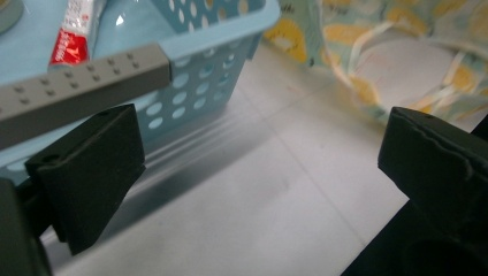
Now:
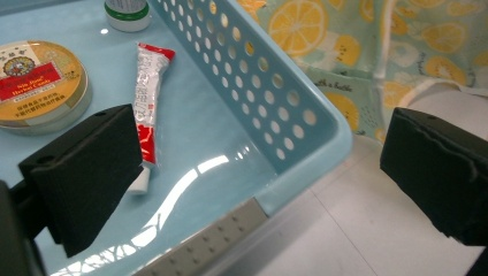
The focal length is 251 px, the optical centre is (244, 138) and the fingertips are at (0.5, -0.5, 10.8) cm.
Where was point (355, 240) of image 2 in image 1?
[303, 161]
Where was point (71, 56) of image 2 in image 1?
out of view
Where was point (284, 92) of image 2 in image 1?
out of view
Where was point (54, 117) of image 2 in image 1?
out of view
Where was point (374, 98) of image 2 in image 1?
[314, 15]
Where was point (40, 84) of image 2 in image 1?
out of view
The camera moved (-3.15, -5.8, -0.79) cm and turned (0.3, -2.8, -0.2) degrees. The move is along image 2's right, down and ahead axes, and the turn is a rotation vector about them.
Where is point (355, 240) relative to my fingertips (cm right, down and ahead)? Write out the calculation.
Match in image 1: (303, 161)
Lens distortion: small
With the camera's turn undone = (303, 161) rotated by (-0.3, 2.8, 0.2) degrees = (316, 163)
Disparity in y = 163 - 240 = -77 px
Pixels from centre = 163 - 138 = 25 px
Depth = (focal length · move down - pixels from centre · move ahead) / disparity = (251 · (-5.8) - 25 · (-0.79)) / (-77) = (-1455.8 - (-19.75)) / (-77) = -1436.05 / (-77) = 18.6 cm
Right of the camera ≈ 8.4 cm
Down from the camera ≈ 7.8 cm
Offset = (right, down, depth) - fingertips = (8.4, 7.8, 18.6) - (0.5, -0.5, 10.8) = (7.9, 8.3, 7.8) cm
If I closed now, would that point be between the fingertips? no
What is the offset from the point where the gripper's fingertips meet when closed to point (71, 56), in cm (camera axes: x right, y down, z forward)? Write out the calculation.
Match in image 1: out of view, so can't triangulate
Depth by eye ≈ 18.4 cm
Right of the camera = (x - centre x) · depth / focal length = (71 - 244) · 18.4 / 251 = -12.7 cm
Down from the camera = (y - centre y) · depth / focal length = (56 - 138) · 18.4 / 251 = -6.0 cm
Offset = (right, down, depth) - fingertips = (-12.7, -6.0, 18.4) - (0.5, -0.5, 10.8) = (-13.2, -5.5, 7.6) cm
If I closed now, would that point be between the fingertips? no
